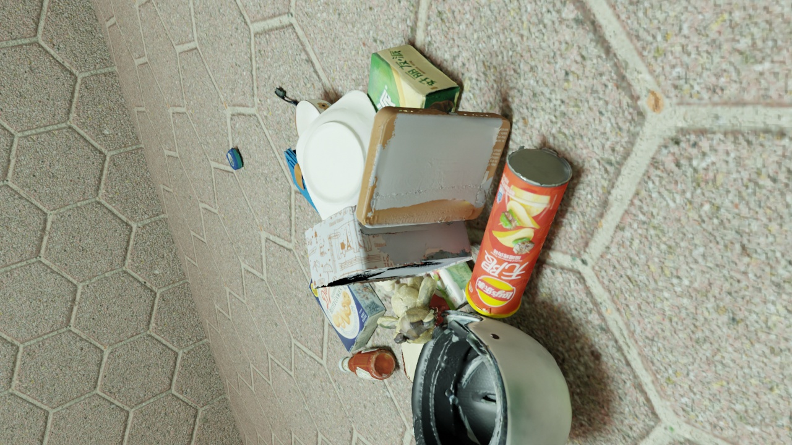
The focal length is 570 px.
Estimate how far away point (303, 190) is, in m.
1.090
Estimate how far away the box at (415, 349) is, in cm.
91.0
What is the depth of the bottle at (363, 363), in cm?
118.3
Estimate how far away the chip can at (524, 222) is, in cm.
65.8
